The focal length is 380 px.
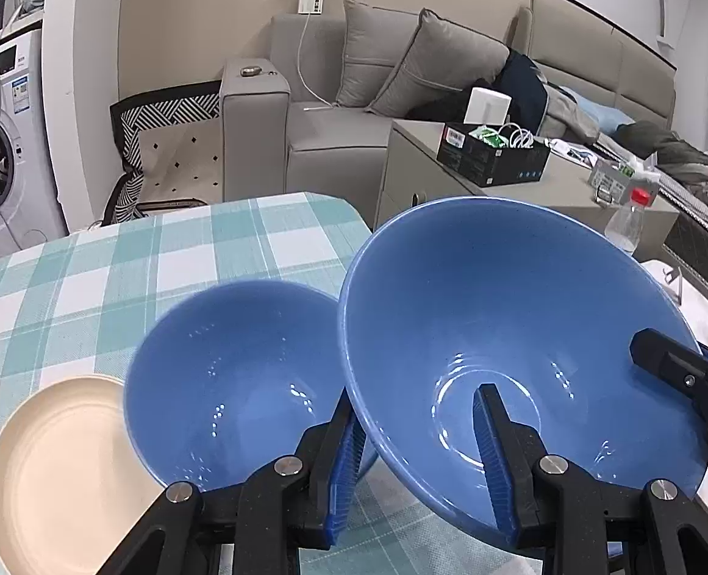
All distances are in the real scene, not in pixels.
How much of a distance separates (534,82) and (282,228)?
1230 millimetres

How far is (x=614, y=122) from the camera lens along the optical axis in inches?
55.48

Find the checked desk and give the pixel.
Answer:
(99, 272)

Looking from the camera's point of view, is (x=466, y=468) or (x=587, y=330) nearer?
(x=466, y=468)

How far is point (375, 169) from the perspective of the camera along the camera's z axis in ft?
3.599

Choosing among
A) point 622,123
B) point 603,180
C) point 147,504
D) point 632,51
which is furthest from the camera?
point 632,51

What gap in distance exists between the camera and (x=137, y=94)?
51.12 inches

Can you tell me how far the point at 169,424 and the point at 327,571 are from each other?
5.67 inches

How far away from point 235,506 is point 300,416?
20.7cm

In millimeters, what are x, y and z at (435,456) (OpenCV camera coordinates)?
(33, 73, 147)

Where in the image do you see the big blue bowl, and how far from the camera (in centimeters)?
[502,333], 19.2 centimeters

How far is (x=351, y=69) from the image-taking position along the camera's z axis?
130.9 cm

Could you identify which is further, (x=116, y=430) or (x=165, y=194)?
(x=165, y=194)

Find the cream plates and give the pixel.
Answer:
[57, 486]

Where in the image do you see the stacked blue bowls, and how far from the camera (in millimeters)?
(233, 388), 273 millimeters

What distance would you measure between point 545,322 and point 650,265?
852 millimetres

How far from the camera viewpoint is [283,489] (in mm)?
72

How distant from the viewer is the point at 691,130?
6.371 feet

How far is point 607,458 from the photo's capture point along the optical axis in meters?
0.132

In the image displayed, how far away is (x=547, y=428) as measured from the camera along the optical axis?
0.538ft

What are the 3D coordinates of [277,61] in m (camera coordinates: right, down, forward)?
(-0.356, -0.933, 1.339)
